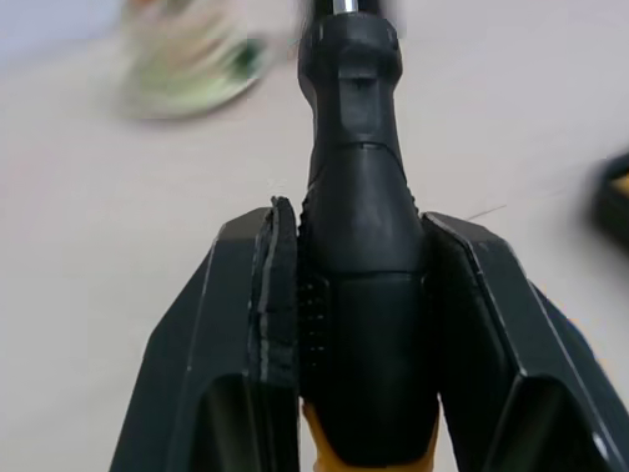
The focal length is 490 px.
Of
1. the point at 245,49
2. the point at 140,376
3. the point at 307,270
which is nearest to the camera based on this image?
the point at 140,376

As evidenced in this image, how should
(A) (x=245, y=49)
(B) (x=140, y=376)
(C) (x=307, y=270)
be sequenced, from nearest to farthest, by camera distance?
(B) (x=140, y=376)
(C) (x=307, y=270)
(A) (x=245, y=49)

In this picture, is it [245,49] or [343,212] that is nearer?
[343,212]

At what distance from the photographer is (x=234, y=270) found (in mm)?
69

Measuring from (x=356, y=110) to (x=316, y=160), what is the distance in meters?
0.012

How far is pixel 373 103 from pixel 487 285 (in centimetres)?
4.6

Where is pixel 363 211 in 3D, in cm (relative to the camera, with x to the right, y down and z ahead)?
(0.8, -0.4, 8.0)

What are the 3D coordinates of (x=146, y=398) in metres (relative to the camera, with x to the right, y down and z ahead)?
(-0.019, 0.019, 0.056)

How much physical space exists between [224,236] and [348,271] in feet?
0.067

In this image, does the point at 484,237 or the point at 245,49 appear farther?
the point at 245,49

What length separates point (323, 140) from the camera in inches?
3.69

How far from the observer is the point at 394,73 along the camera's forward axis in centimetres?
10.3

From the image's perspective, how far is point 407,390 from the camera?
0.238 feet

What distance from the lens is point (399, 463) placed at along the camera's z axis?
0.237 ft

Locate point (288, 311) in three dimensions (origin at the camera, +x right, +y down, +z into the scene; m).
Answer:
(-0.003, 0.010, 0.065)

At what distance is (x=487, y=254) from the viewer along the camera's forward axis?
7.1cm

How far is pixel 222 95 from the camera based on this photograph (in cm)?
41.4

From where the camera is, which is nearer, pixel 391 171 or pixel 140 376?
pixel 140 376

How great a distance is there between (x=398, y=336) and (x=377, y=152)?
3.4cm

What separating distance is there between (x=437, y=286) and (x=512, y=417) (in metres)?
0.025

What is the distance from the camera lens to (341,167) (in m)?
0.087

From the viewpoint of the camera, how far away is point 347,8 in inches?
4.47

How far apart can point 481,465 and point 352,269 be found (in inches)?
1.28
